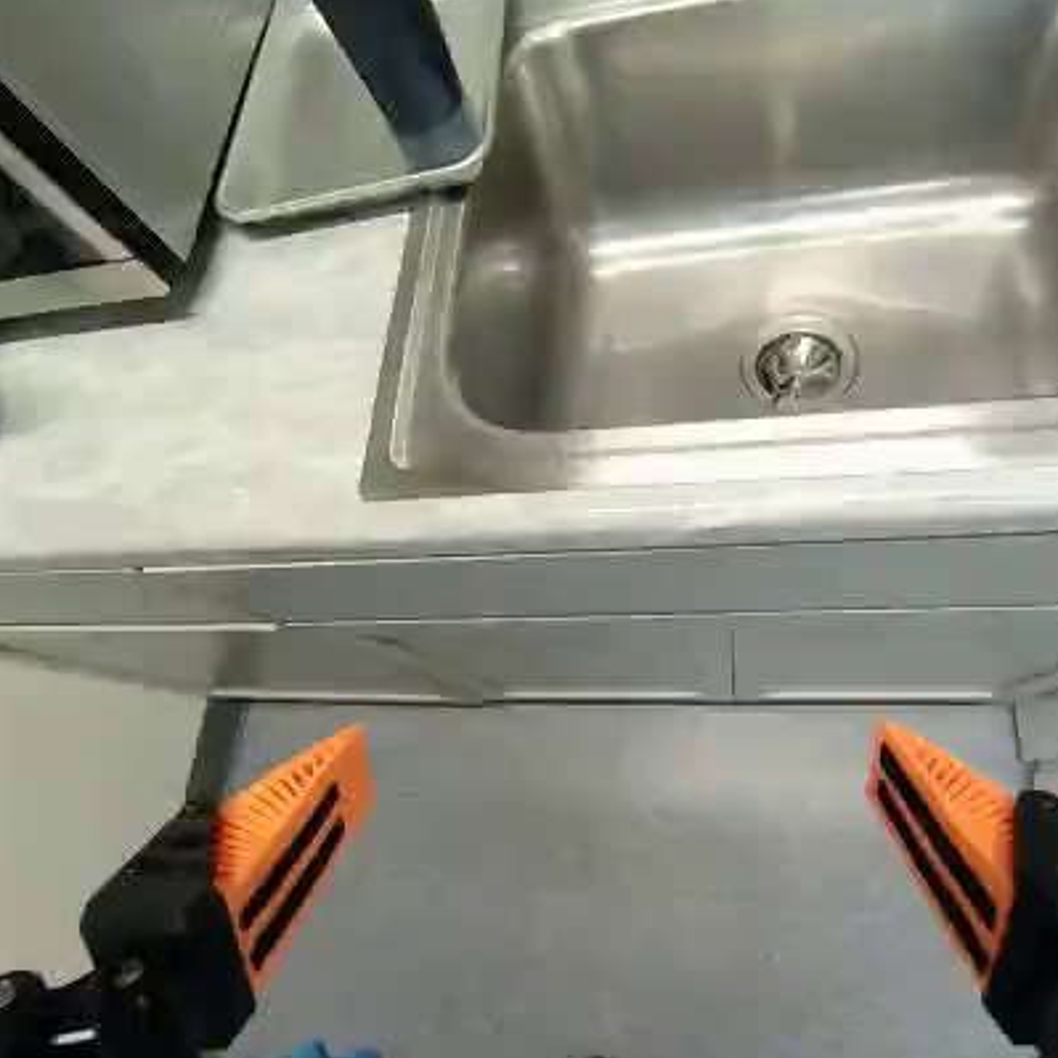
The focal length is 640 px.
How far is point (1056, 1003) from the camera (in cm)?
9.8
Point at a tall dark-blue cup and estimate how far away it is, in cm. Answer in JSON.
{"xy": [375, 43], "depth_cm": 34.2}
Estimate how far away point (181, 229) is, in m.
0.350
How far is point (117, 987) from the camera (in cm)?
10.0
